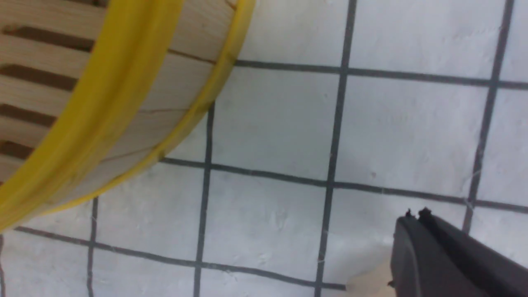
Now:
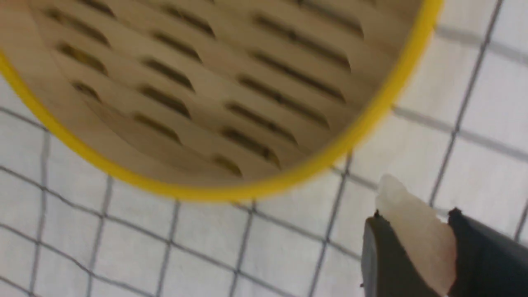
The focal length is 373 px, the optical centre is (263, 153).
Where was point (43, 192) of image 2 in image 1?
out of view
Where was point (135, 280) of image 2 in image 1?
out of view
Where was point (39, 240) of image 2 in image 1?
out of view
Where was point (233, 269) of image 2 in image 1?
out of view
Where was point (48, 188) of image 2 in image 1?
out of view
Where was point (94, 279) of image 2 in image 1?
out of view
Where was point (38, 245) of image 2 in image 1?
out of view
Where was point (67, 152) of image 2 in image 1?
out of view
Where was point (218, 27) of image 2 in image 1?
out of view
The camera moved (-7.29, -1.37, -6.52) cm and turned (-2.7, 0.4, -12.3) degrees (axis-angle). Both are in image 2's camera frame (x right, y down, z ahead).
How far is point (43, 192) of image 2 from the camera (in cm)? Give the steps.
Match in image 1: out of view, so can't triangulate
Depth by eye ≈ 26.3 cm
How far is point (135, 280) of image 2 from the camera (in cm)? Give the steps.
Match in image 1: out of view, so can't triangulate
Depth by eye ≈ 25.9 cm
